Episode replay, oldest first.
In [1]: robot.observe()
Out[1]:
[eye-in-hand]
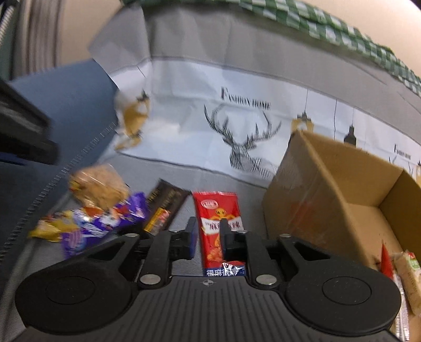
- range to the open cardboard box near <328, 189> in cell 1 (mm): 140
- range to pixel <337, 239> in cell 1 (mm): 114
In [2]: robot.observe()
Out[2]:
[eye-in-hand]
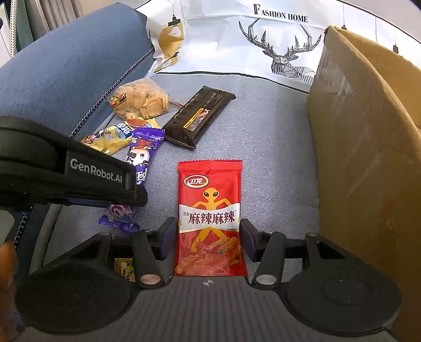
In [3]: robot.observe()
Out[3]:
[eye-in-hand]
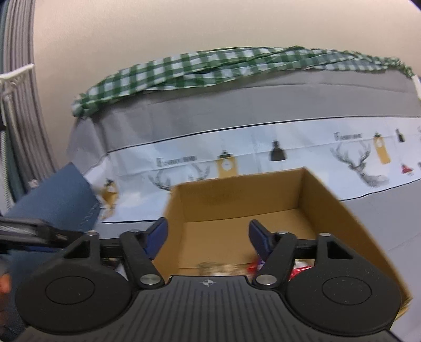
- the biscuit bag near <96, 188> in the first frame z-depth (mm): 214
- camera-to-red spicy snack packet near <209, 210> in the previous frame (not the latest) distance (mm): 148
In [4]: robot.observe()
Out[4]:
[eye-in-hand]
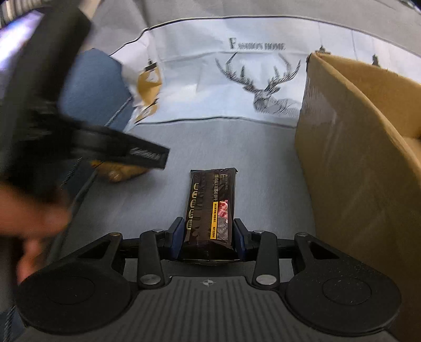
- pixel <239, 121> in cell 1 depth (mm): 447
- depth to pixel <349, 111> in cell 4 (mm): 106
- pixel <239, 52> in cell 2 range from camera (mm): 358
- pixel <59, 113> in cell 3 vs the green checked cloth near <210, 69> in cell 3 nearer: green checked cloth near <210, 69> in cell 3
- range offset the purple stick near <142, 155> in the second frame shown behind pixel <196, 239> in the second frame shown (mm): 51
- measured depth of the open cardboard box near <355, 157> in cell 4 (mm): 104
